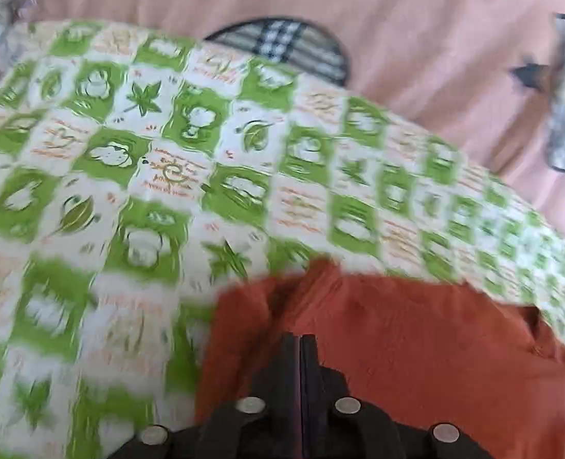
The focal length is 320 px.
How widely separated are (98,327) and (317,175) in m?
0.171

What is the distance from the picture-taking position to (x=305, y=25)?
21.4 cm

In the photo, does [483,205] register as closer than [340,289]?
No

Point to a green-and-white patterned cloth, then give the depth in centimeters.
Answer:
(95, 202), 14.8 centimeters

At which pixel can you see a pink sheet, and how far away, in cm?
[404,7], 18.8 cm

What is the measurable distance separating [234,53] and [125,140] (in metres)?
0.105

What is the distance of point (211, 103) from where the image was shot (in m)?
0.203

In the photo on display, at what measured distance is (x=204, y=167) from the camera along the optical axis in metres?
0.193

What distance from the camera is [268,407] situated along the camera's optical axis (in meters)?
0.074

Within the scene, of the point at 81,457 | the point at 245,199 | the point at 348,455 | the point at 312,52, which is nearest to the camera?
the point at 348,455

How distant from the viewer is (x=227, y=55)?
210 millimetres

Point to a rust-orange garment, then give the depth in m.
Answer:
(430, 352), 0.157 m

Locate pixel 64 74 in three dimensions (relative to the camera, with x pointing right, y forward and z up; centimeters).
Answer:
(-15.8, 17.1, 11.7)

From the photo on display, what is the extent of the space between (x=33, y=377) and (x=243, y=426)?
0.360 feet

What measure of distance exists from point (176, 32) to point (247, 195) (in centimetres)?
16.1

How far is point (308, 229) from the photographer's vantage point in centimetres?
19.7

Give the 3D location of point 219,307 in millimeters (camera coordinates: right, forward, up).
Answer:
(-29, 140, -35)

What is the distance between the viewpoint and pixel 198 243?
0.529 feet

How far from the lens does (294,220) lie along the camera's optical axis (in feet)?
0.645

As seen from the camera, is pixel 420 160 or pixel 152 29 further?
pixel 420 160
